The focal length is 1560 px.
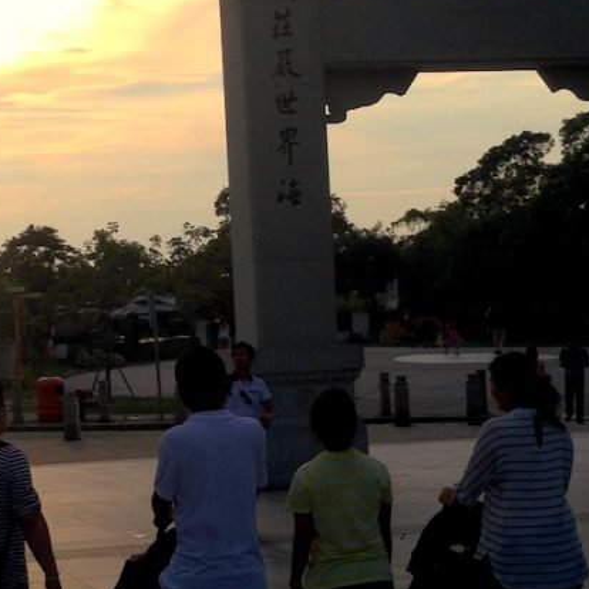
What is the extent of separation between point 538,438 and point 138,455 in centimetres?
1785

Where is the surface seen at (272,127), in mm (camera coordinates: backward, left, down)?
(-16819, 241, -1785)

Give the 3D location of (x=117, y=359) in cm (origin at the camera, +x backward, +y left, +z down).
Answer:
(-6117, 696, 255)

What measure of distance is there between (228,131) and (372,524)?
11.6 m

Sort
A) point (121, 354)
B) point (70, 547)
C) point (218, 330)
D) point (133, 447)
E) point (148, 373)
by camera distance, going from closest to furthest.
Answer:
point (70, 547)
point (133, 447)
point (218, 330)
point (148, 373)
point (121, 354)

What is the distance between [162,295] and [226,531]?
161ft

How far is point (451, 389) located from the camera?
3780 centimetres

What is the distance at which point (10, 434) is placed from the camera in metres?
31.0

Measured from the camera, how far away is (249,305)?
16971 millimetres

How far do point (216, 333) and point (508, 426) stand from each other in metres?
35.2

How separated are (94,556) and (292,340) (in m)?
4.76

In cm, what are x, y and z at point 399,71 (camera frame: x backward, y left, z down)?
(-1764, -115, -247)

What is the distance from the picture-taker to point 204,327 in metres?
48.1

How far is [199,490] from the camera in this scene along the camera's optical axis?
6145 millimetres

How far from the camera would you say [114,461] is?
72.7 feet

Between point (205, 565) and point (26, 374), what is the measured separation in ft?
158

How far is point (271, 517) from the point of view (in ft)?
49.2

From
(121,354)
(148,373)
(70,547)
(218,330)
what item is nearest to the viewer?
(70,547)

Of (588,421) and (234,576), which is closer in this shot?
(234,576)

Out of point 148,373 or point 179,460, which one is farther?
point 148,373

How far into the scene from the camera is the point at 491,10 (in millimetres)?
17663

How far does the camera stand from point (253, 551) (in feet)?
20.5

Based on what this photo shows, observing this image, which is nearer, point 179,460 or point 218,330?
point 179,460
